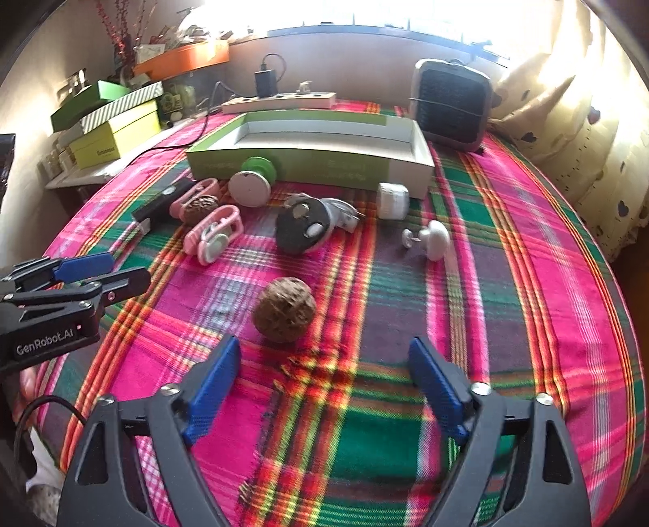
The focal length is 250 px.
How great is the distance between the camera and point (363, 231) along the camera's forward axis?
17.6 centimetres

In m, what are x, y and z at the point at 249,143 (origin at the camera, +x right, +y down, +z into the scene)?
(-0.098, -0.173, 0.294)

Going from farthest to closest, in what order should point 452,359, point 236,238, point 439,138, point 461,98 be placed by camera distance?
point 439,138 > point 461,98 > point 236,238 > point 452,359

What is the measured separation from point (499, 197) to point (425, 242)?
163mm

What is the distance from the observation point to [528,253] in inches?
6.40

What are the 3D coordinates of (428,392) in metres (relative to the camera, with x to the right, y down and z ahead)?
(0.043, 0.048, 0.086)

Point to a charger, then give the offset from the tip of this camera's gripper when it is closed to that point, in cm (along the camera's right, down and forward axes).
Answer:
(265, 84), offset (-12.4, -44.5, 29.1)

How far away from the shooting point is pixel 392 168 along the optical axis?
7.29 inches

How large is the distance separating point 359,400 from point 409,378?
0.03m

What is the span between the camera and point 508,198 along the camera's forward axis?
8.69 inches

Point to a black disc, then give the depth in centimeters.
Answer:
[302, 227], 15.3 centimeters

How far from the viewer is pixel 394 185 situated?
168 millimetres

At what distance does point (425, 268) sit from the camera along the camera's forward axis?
0.502 ft

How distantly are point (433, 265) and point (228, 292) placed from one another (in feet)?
0.43

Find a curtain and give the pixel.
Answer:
(576, 134)

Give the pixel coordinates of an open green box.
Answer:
[325,162]

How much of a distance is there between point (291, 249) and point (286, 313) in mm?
54

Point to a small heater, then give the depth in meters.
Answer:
[452,106], 0.250 meters

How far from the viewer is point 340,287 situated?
14.5 cm

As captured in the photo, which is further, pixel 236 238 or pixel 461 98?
pixel 461 98

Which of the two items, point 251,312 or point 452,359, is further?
point 251,312

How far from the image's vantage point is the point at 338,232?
17.6 cm

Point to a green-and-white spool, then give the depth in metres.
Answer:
[252,181], 0.176 metres
